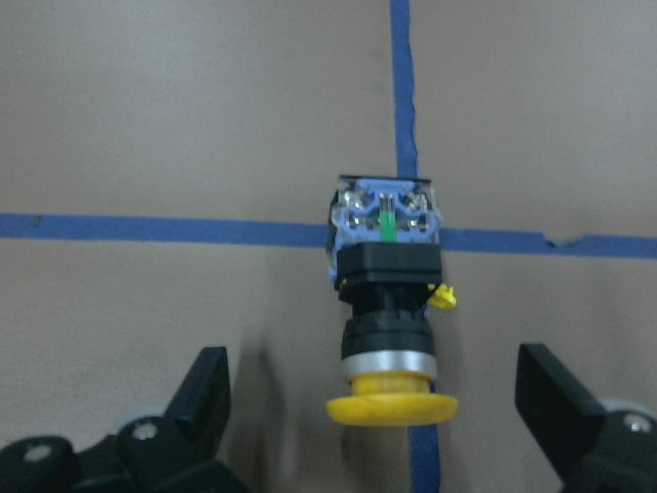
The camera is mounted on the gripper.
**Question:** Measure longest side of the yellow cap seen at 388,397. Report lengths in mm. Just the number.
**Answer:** 33

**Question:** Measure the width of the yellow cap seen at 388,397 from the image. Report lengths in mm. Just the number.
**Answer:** 14

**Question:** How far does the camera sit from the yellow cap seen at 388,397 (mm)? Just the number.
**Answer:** 127

